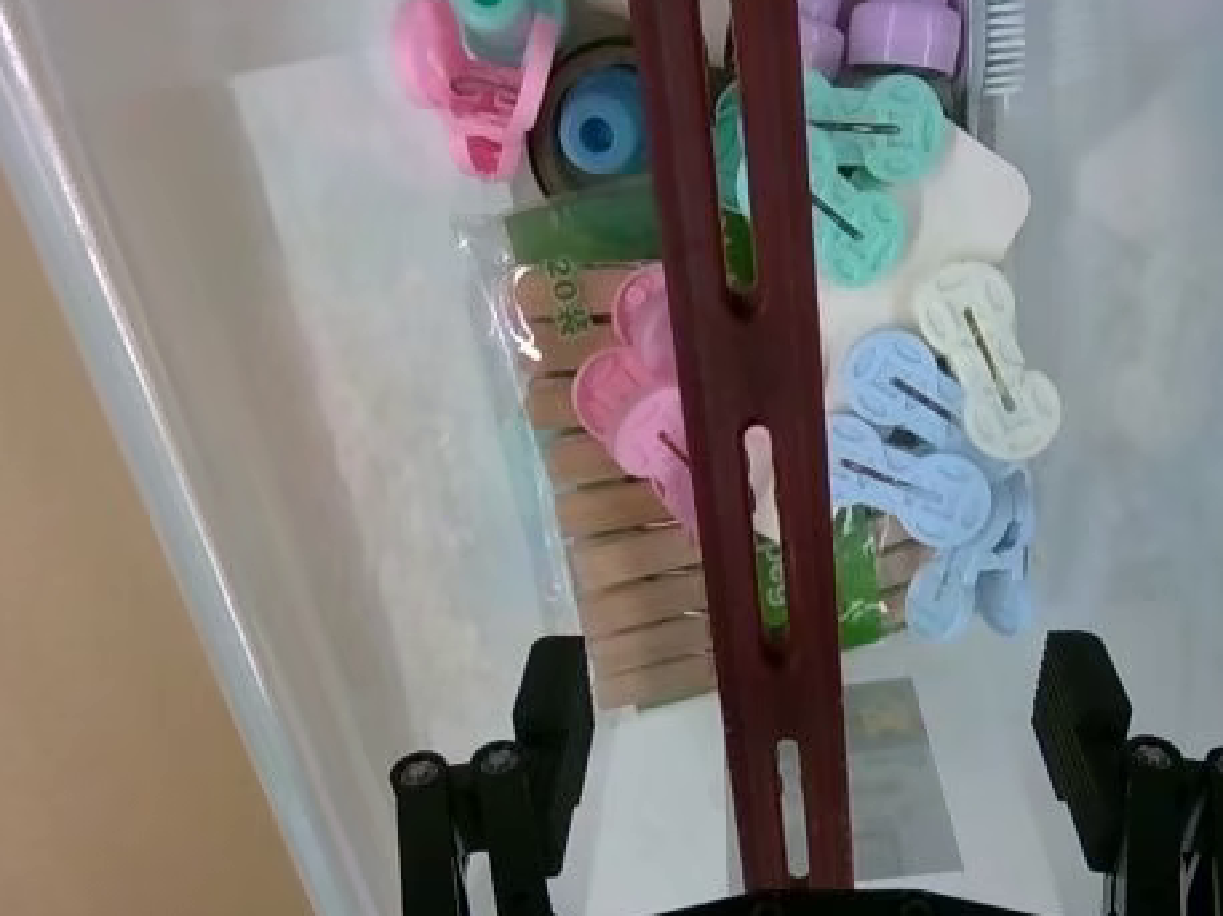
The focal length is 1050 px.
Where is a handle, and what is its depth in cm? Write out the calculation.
Location: (727, 359)
Edge pixels: (685, 406), (823, 396)
Span in the image = √((823 - 685)² + (406 - 396)²) = 138 px
Real span ≈ 1.8 cm
Depth = focal length × real span / span in the image = 1050 × 1.8 / 138 = 13.7 cm
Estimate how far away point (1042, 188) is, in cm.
27.4
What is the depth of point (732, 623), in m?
0.148
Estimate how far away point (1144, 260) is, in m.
0.278
